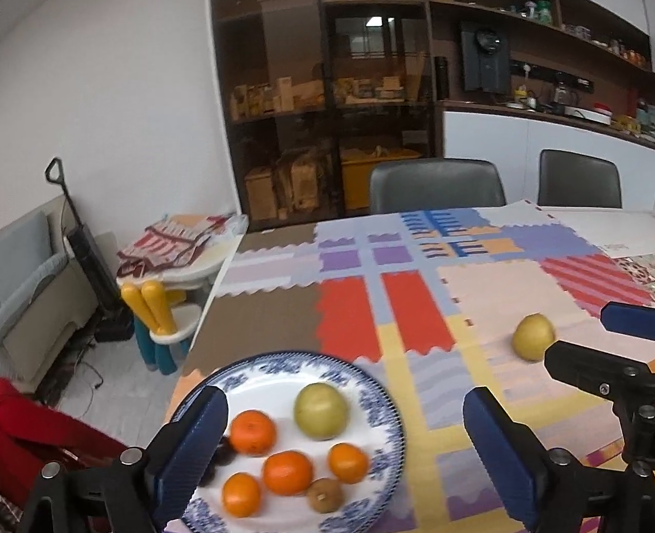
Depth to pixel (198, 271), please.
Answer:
115.5 centimeters.
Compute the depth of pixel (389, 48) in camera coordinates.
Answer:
122.2 centimeters.
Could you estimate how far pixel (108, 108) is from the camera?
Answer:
128.2 centimeters.
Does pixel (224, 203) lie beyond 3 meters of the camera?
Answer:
No.
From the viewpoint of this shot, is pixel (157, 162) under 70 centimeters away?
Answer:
No.
